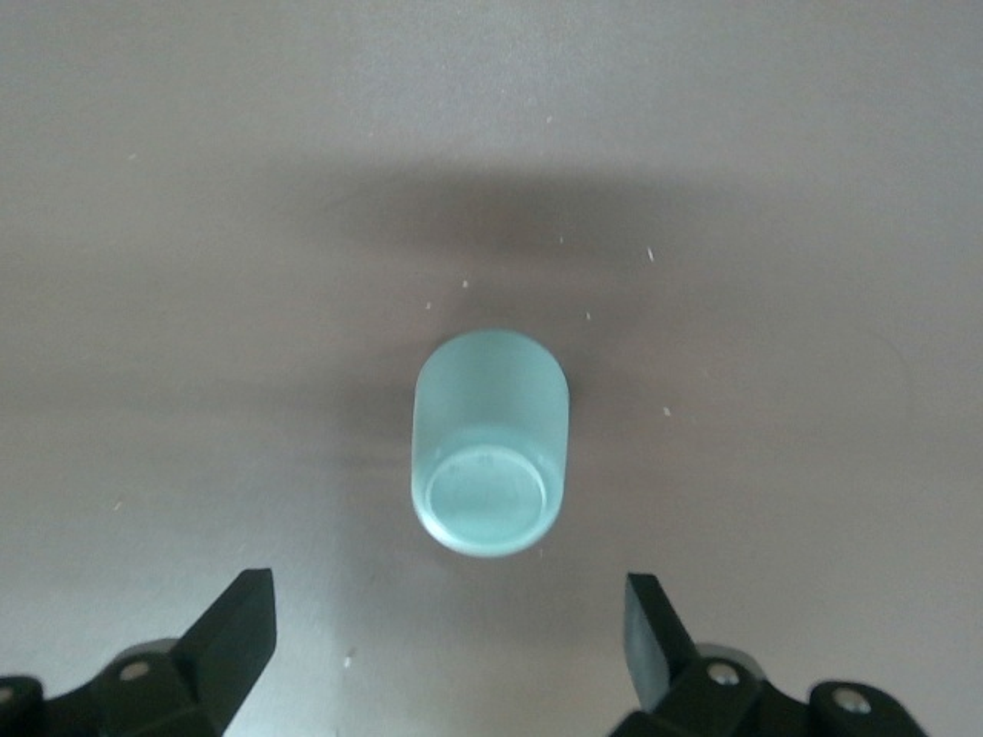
Q: Need to align with the light blue cup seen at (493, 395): what's my horizontal and vertical correction? In metres, please.
A: 0.011 m to the right; 0.042 m up
Q: remaining TCP advance to the light blue cup? In metres, please.
A: about 0.076 m
